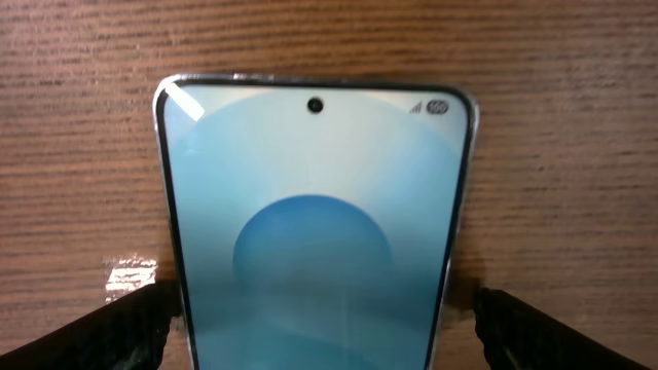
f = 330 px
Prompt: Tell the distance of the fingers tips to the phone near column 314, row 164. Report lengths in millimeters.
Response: About 43 mm straight-line.

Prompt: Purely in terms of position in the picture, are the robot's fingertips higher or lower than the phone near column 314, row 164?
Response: The robot's fingertips are lower in the picture.

